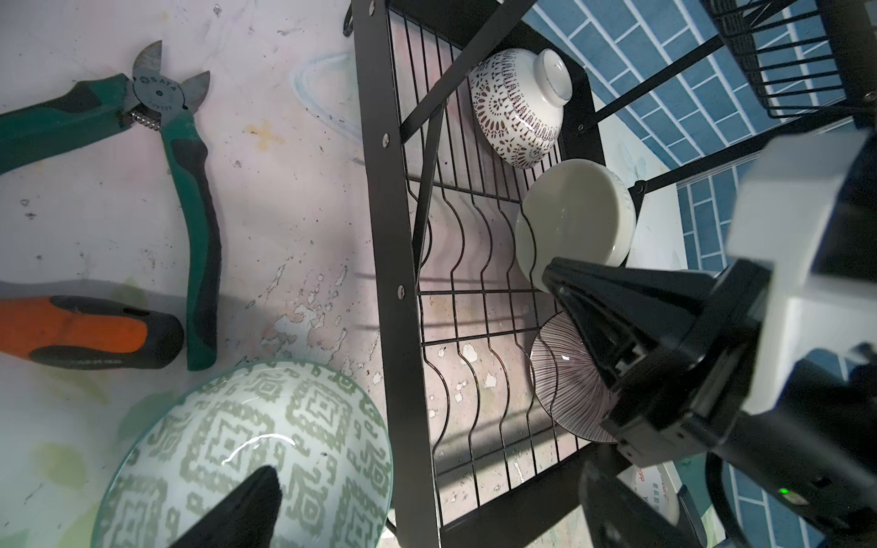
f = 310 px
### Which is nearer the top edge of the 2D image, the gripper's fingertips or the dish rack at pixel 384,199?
The dish rack at pixel 384,199

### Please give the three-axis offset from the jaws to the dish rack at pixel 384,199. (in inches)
Left by 1.0 inches, up by 2.0 inches, forward by 5.8 inches

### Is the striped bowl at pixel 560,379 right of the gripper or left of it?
Right

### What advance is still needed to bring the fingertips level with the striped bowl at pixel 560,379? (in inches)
7.3 inches

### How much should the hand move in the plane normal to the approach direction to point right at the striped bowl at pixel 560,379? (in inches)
Right by 5.5 inches, down by 4.8 inches

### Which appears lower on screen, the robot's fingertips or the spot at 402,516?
The spot at 402,516

